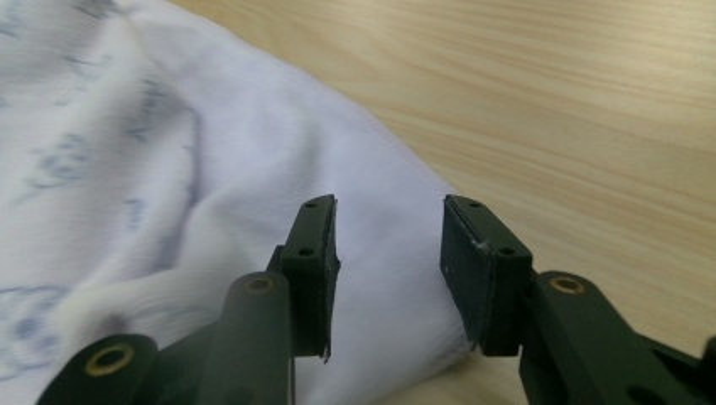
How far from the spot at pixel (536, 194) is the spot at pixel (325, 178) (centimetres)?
7.7
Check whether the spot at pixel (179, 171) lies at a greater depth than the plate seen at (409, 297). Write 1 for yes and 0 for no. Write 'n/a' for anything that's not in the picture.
n/a
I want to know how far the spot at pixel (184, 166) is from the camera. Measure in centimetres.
16.1
